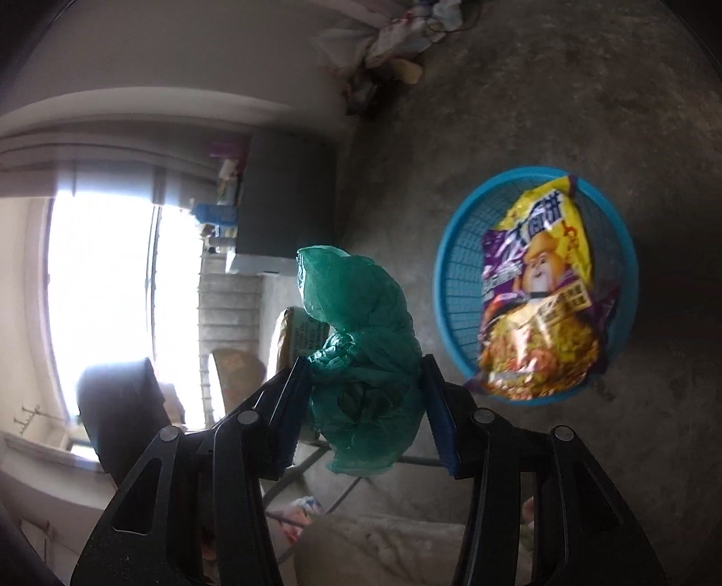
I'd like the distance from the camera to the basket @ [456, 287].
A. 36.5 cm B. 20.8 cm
A.
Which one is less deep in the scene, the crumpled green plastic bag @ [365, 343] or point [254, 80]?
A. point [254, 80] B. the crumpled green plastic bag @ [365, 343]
B.
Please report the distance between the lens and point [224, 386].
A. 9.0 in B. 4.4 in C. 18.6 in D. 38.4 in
C.
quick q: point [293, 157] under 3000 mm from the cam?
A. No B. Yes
B.
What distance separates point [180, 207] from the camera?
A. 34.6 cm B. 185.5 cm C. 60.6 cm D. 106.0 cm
D.
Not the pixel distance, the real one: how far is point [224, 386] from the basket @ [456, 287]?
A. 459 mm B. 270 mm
A.
